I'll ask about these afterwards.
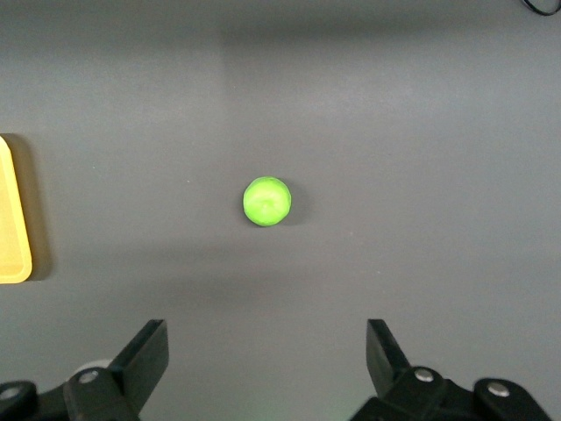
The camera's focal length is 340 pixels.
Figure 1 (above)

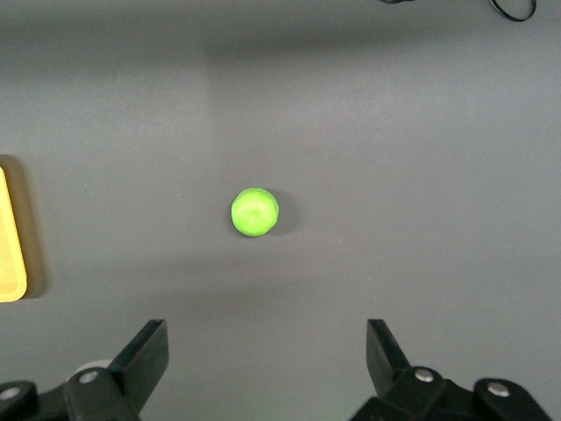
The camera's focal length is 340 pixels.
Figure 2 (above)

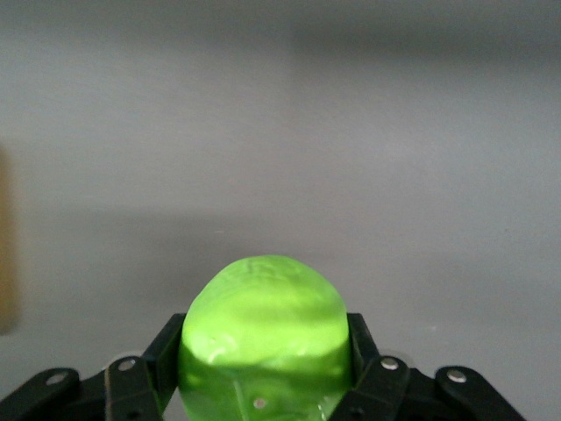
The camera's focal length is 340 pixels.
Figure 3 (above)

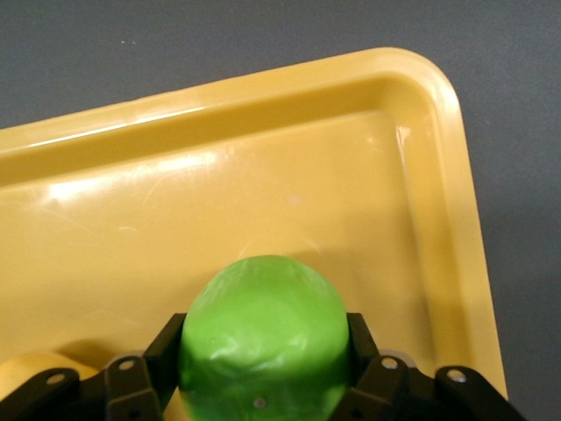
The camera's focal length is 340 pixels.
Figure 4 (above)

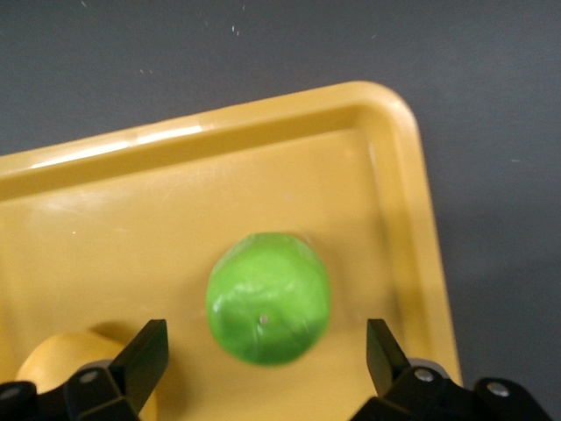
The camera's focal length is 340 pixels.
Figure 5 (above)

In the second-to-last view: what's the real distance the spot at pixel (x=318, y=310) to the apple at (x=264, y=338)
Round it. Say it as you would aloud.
two centimetres
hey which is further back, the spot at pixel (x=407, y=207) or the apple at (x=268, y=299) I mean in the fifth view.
the spot at pixel (x=407, y=207)
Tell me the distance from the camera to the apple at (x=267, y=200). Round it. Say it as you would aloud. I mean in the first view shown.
fifty-one centimetres
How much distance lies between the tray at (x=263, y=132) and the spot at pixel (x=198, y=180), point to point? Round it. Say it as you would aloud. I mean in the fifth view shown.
six centimetres
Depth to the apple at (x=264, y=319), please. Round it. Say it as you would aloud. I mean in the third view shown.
twelve centimetres
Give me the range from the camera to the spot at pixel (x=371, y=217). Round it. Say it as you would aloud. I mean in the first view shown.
fifty-eight centimetres
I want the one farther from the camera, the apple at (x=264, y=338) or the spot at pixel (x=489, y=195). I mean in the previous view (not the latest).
the spot at pixel (x=489, y=195)
